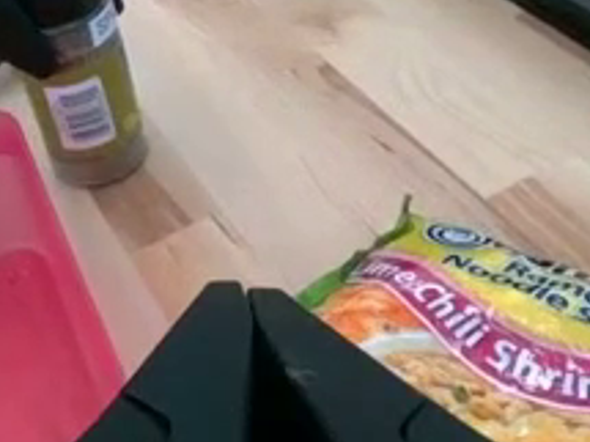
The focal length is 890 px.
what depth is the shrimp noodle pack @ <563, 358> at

It's about 26.3 cm away.

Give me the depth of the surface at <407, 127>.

Around 40.1 cm.

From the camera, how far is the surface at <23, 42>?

Around 32.5 cm.

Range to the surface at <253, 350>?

Estimated at 8.6 cm.

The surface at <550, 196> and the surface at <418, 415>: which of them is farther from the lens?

The surface at <550, 196>.

